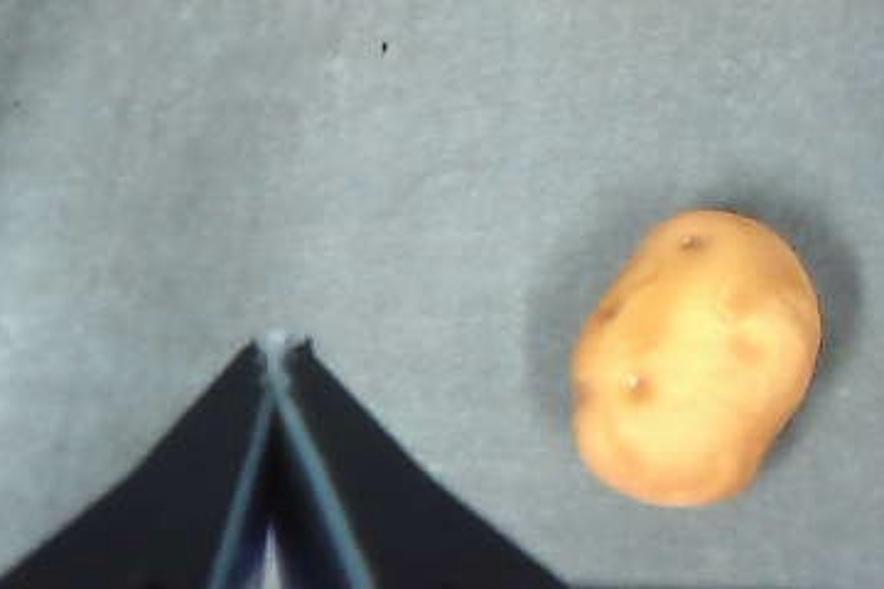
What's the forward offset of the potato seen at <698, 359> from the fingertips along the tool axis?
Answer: approximately 16.3 cm
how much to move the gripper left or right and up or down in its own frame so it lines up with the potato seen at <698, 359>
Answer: 12.1 cm right / 10.0 cm down
